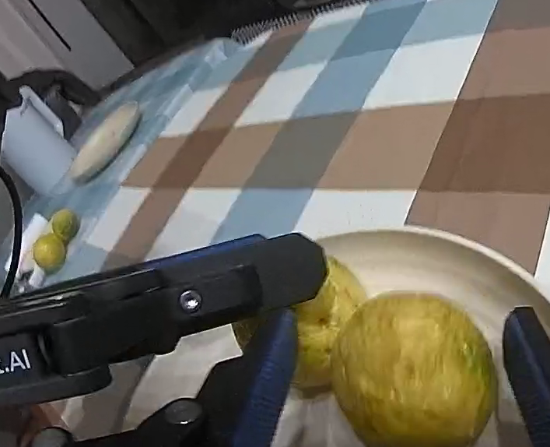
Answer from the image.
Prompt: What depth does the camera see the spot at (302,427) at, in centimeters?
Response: 16.9 centimeters

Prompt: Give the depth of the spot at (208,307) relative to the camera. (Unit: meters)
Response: 0.120 meters

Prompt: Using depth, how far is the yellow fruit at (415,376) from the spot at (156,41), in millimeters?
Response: 2813 millimeters

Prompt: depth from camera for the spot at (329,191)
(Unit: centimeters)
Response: 25.3 centimeters

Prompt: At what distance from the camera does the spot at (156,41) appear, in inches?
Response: 102.3 inches

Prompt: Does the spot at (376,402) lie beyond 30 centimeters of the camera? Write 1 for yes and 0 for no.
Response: 0

